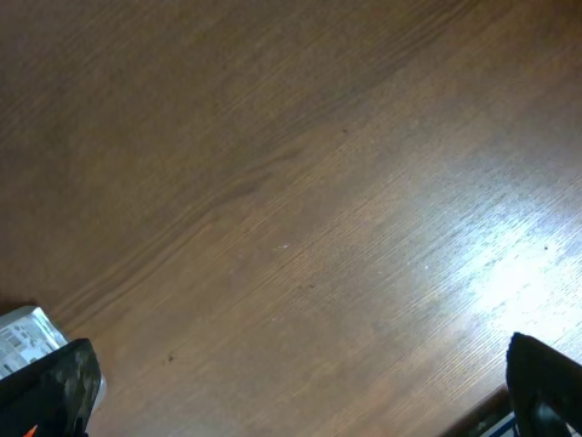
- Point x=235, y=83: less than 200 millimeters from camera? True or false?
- false
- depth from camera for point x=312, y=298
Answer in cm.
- 37.5 centimeters
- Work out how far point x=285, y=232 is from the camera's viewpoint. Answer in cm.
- 36.7 centimeters
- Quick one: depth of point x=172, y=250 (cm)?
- 36.5 centimeters
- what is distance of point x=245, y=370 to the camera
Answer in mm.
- 381 millimeters
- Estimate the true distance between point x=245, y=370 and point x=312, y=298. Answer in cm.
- 9.7 centimeters
